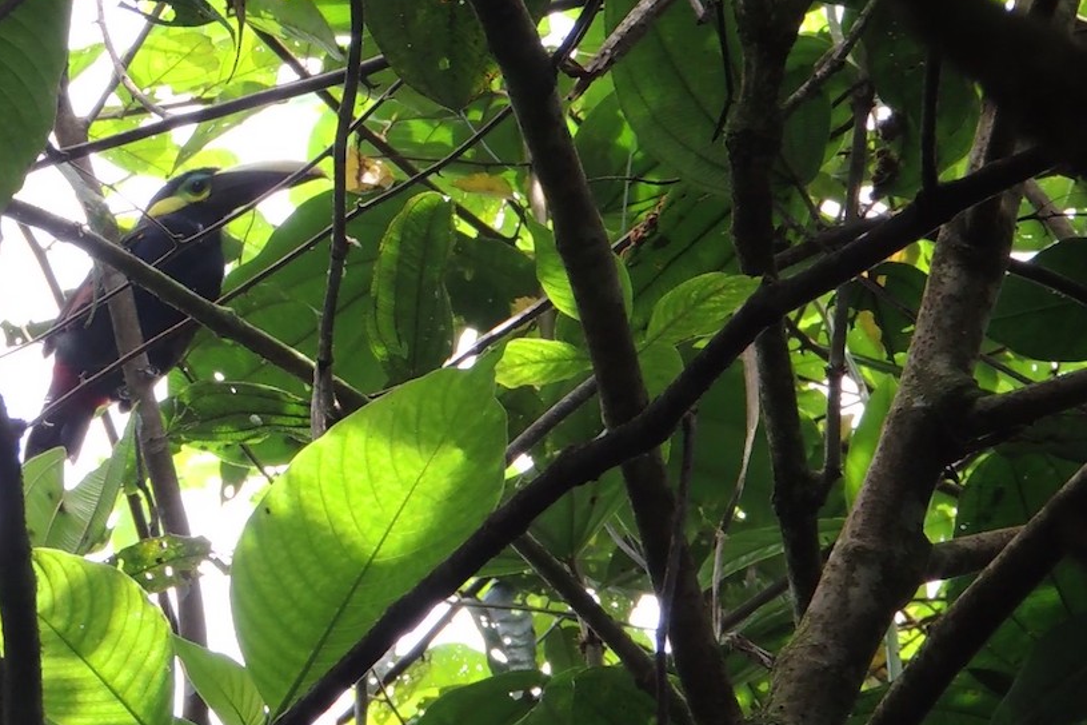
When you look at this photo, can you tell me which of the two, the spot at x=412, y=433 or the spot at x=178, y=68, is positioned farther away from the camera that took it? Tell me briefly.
Farther: the spot at x=178, y=68
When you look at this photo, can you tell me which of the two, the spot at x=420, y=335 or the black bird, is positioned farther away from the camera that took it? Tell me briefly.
Farther: the black bird
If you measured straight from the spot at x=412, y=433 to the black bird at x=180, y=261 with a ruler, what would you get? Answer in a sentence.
The distance is about 82.8cm.
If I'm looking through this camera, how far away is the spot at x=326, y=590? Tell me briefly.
70.5cm.
